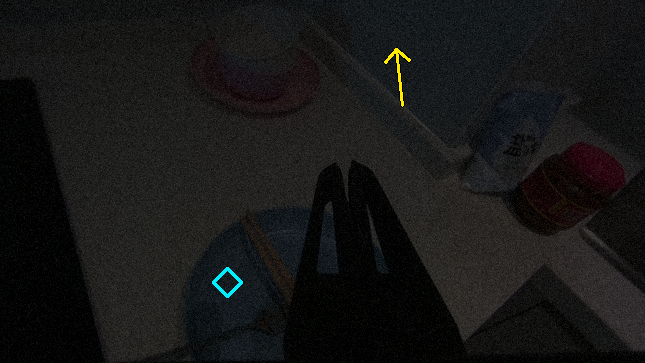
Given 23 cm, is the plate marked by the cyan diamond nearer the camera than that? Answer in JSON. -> {"value": false}
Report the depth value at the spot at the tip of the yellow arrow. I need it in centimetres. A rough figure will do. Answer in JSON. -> {"value_cm": 46}
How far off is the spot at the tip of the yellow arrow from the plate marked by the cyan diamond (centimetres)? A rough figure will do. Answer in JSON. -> {"value_cm": 38}
